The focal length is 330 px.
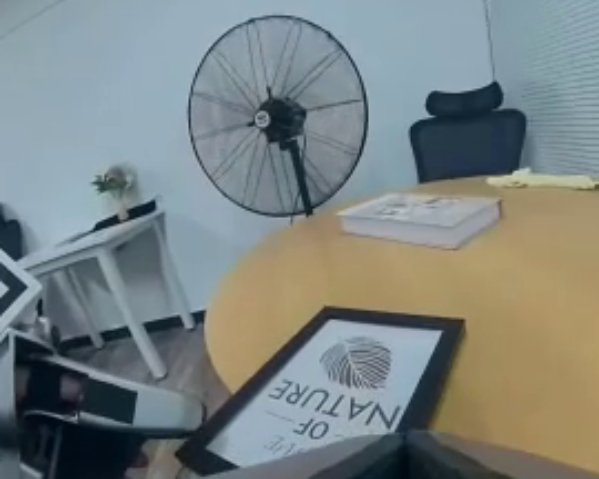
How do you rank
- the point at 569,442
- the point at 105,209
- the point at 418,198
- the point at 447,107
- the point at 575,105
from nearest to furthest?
1. the point at 569,442
2. the point at 418,198
3. the point at 575,105
4. the point at 447,107
5. the point at 105,209

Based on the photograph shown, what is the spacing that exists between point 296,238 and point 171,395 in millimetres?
517

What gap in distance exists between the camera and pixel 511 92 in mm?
1256

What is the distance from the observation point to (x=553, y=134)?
3.310ft

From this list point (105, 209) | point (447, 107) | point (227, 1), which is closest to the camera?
point (447, 107)

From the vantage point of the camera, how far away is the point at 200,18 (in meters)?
1.728

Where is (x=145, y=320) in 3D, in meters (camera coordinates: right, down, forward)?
(-1.048, 0.517, 2.266)

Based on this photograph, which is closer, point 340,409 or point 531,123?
point 340,409

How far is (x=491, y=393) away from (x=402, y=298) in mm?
173

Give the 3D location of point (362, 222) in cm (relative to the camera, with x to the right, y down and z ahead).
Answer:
(11.2, -3.1, 60.7)

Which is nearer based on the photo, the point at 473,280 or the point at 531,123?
the point at 473,280

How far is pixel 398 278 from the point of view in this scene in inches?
16.13

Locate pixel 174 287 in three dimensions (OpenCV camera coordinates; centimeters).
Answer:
(-78.6, 28.4, 214.7)

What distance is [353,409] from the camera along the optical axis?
0.217 meters

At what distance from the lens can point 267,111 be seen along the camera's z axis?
1344mm

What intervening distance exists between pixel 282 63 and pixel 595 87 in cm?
111.0

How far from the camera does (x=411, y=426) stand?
182mm

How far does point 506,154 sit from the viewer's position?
117.6cm

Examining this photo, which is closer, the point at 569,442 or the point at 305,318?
the point at 569,442

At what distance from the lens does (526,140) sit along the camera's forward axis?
1.210 meters

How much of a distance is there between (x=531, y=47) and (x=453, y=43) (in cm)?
48.9

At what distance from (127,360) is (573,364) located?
233.7cm

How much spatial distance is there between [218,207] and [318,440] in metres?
1.890
